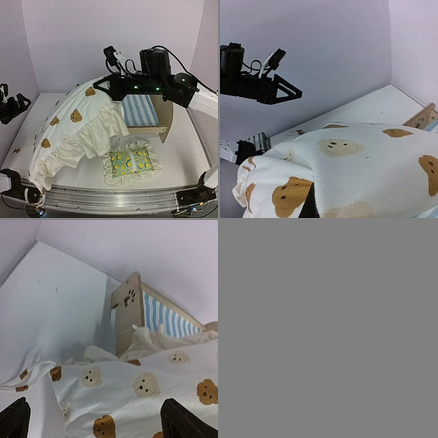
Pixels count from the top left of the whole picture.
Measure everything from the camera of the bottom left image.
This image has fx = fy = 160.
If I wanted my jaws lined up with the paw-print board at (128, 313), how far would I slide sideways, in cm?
Right 8.7 centimeters.

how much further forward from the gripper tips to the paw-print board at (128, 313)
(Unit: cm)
34.7 centimeters.

